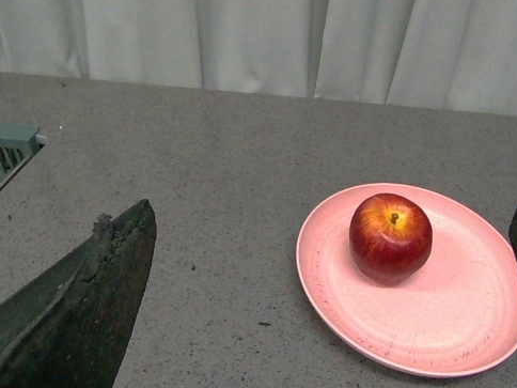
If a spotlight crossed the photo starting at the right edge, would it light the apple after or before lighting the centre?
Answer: before
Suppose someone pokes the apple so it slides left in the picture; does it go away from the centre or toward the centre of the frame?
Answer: toward the centre
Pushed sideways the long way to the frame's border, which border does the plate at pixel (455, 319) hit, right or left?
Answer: left
